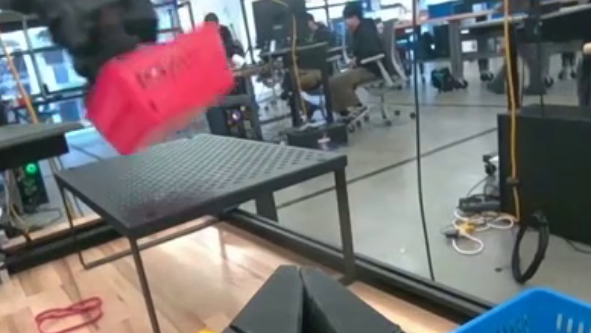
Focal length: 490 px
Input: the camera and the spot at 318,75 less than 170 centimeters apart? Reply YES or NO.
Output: NO
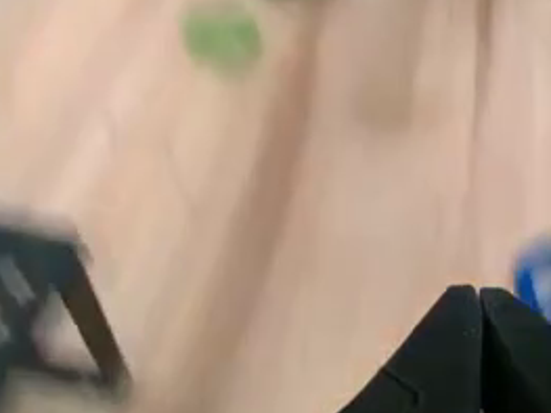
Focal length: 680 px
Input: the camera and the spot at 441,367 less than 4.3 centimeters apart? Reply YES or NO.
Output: NO
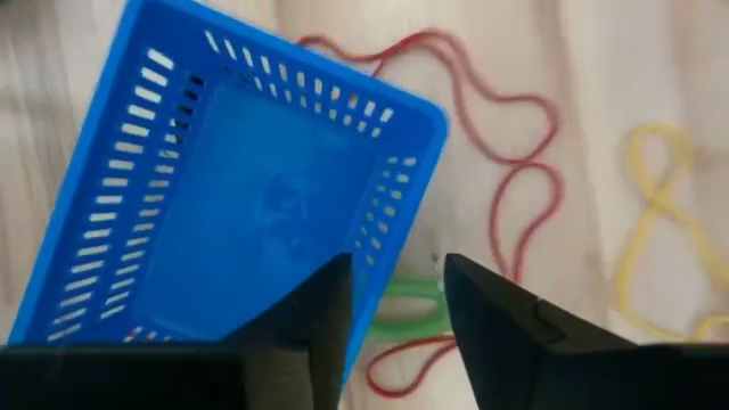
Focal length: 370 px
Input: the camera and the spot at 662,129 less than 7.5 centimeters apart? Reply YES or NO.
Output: NO
